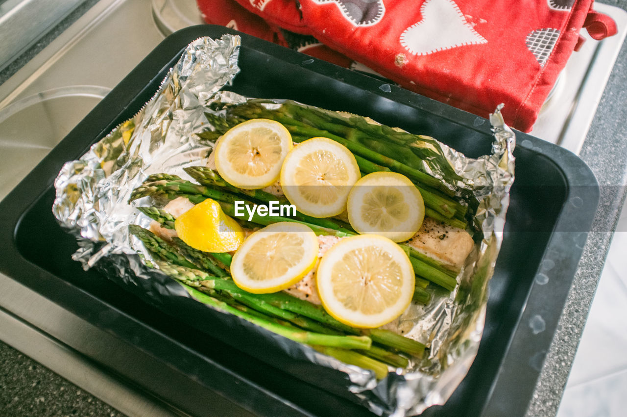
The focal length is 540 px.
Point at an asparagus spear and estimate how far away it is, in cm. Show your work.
Pixel: (282, 328)
Edge pixels: (166, 273), (369, 347)
Size in the image = sqrt((369 - 166)**2 + (347 - 273)**2) = 216 px
True size ~ 13.6 cm
Depth = focal length * true size / size in the image = 540 * 13.6 / 216 = 34.0 cm
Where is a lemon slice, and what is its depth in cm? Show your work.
Pixel: (365, 281)
Edge pixels: (316, 281), (415, 280)
Size in the image = sqrt((415 - 316)**2 + (281 - 280)**2) = 99 px
True size ~ 6.4 cm
Depth = focal length * true size / size in the image = 540 * 6.4 / 99 = 34.9 cm
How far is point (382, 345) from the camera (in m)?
0.358
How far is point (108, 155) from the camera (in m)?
0.387
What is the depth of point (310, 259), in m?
0.358
